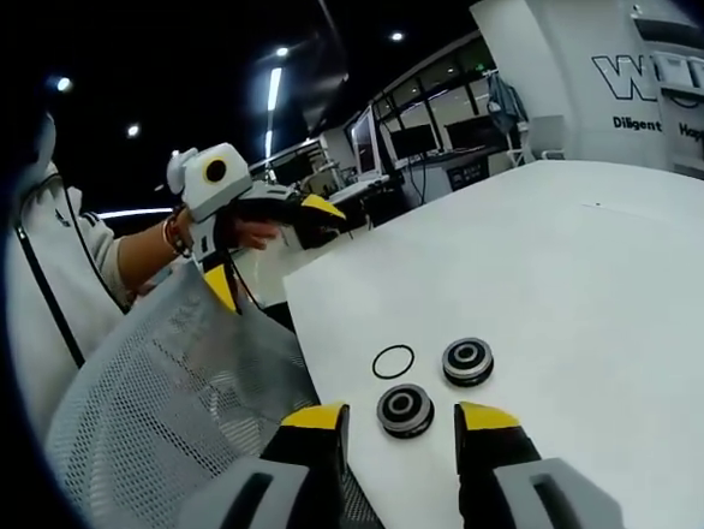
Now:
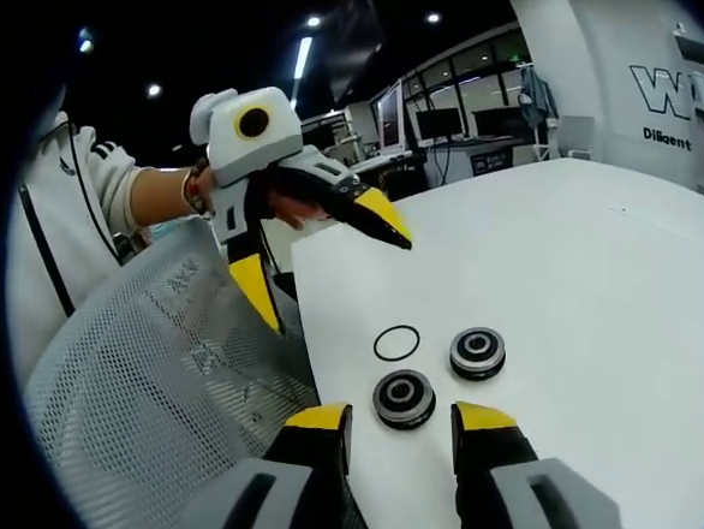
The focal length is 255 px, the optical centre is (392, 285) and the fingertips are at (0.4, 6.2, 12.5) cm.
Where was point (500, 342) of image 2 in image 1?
[487, 349]
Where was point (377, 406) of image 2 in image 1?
[381, 419]
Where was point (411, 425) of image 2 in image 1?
[413, 433]
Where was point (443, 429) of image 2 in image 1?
[443, 436]
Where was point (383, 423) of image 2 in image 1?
[388, 434]
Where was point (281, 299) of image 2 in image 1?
[280, 333]
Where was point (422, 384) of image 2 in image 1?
[420, 395]
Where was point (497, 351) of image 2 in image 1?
[485, 358]
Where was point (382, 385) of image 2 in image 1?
[384, 400]
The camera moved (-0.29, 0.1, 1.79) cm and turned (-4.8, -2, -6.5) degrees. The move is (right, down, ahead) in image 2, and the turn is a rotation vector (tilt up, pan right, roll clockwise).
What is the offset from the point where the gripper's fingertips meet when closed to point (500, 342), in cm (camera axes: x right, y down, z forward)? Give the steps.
Match in image 1: (487, 349)
Lens distortion: too large to triangulate
Depth by eye ~ 17.7 cm
Right of the camera ~ 8.1 cm
Down from the camera ~ 4.2 cm
From the fingertips = (right, down, depth) - fingertips = (8.1, 4.2, 17.7) - (0.4, 6.2, 12.5) = (7.7, -2.0, 5.2) cm
Between the fingers? no
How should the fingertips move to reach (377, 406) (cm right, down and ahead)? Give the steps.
Match in image 1: (381, 419)
Lens distortion: too large to triangulate
Depth by eye ~ 16.0 cm
Right of the camera ~ -1.0 cm
Down from the camera ~ 8.3 cm
From the fingertips = (right, down, depth) - fingertips = (-1.0, 8.3, 16.0) - (0.4, 6.2, 12.5) = (-1.4, 2.1, 3.5) cm
Between the fingers? no
